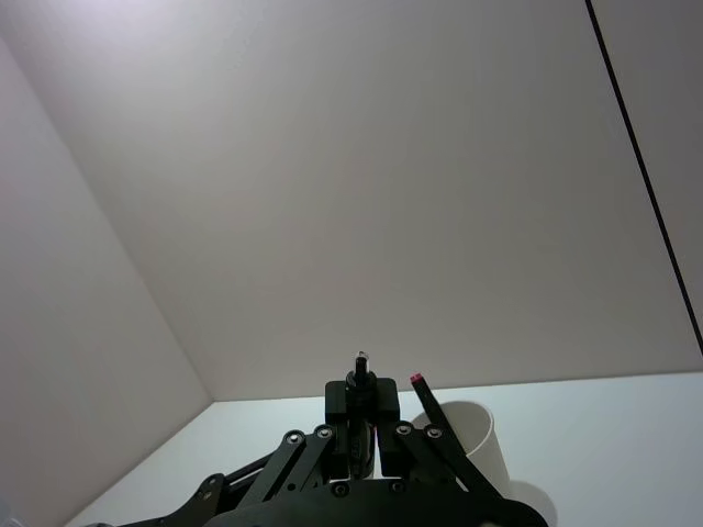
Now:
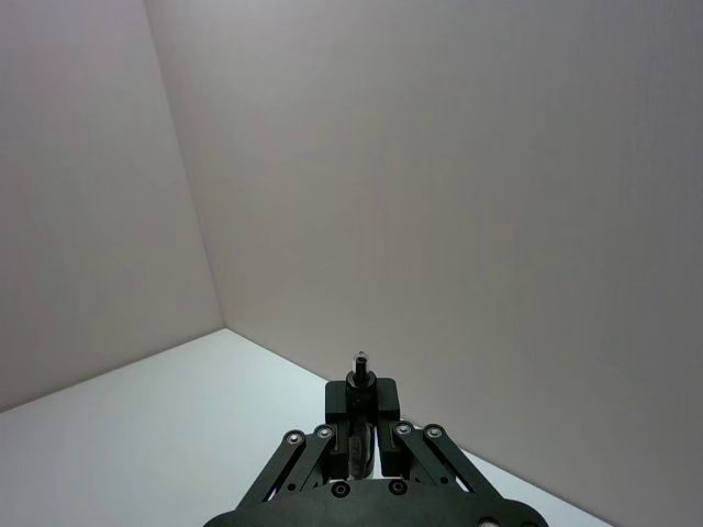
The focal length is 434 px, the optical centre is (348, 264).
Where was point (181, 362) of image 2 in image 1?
[191, 444]
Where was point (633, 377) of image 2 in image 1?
[549, 274]
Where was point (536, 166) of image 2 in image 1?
[446, 167]
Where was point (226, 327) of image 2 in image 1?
[215, 401]
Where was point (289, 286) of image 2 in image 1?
[276, 331]
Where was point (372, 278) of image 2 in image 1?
[352, 290]
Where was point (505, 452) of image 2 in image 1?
[494, 374]
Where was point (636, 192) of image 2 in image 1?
[508, 163]
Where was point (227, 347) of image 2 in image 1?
[229, 414]
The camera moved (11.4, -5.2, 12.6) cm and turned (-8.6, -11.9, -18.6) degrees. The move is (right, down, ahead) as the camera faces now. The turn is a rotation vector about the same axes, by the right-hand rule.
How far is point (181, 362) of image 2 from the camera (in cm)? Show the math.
Match in image 1: (191, 444)
Lens distortion: small
Without the rotation = (191, 444) rotated by (8.6, 11.9, 18.6) degrees = (256, 325)
Parallax in x = 256 - 181 = 75 px
Pixels from centre = 256 - 348 = -92 px
Depth = (focal length * move right - pixels from centre * move ahead) / parallax = (434 * 11.4 - (-92) * 12.6) / 75 = (4947.6 - (-1159.2)) / 75 = 6106.8 / 75 = 81.4 cm
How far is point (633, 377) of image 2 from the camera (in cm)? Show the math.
Match in image 1: (549, 274)
Lens distortion: small
Without the rotation = (549, 274) rotated by (8.6, 11.9, 18.6) degrees = (664, 294)
Parallax in y = 294 - 377 = -83 px
Pixels from centre = 294 - 264 = 30 px
Depth = (focal length * move down - pixels from centre * move ahead) / parallax = (434 * (-5.2) - 30 * 12.6) / (-83) = (-2256.8 - 378) / (-83) = -2634.8 / (-83) = 31.7 cm
